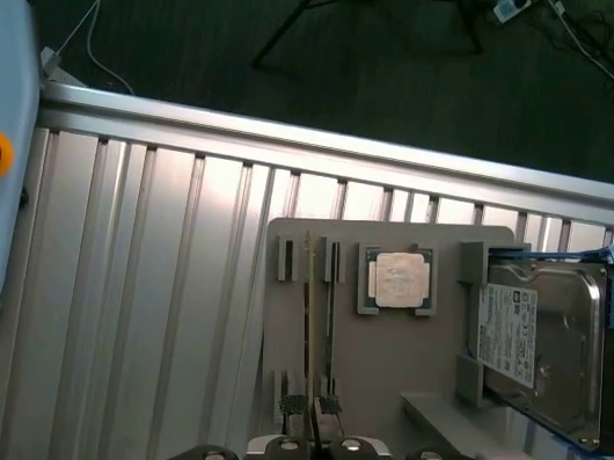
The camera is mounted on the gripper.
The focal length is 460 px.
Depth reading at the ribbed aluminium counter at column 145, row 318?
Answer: ~36.5 centimeters
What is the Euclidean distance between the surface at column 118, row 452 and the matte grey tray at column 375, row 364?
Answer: ~22.4 centimeters
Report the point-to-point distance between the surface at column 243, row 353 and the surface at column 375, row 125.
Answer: ~97.8 centimeters
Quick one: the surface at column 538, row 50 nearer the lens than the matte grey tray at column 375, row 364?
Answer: No
